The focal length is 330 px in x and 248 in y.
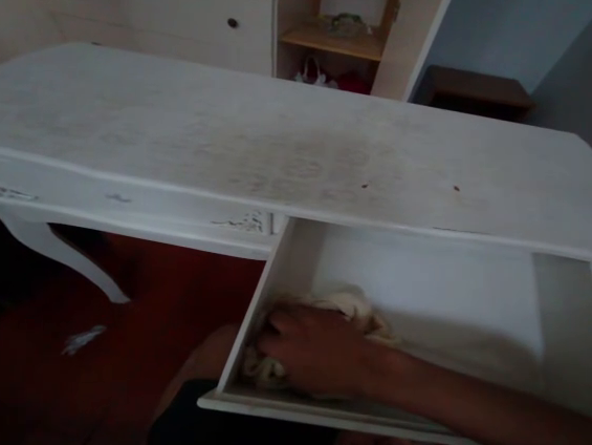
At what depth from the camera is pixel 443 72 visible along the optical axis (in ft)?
5.234

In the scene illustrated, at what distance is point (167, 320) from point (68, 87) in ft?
2.649

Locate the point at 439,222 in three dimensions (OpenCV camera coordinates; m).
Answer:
(0.168, 0.000, 0.361)

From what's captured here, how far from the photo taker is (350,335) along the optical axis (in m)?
0.292

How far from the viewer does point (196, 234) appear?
506mm

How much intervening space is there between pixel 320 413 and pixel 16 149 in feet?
1.635

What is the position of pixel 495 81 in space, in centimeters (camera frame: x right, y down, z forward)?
(103.0, -96.6, 156.8)

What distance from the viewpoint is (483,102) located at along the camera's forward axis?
1460mm

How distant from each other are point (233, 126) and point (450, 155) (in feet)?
1.045

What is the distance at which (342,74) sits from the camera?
1.561m

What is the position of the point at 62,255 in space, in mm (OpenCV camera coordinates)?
(-466, 88, 733)

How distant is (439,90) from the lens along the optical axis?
1.504 m

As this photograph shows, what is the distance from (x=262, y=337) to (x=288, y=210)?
0.177 metres

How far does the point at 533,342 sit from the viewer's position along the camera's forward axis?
15.10 inches

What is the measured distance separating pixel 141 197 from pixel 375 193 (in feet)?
0.975

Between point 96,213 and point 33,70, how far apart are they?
1.041ft

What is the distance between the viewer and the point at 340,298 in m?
0.370

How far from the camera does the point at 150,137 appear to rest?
447 mm
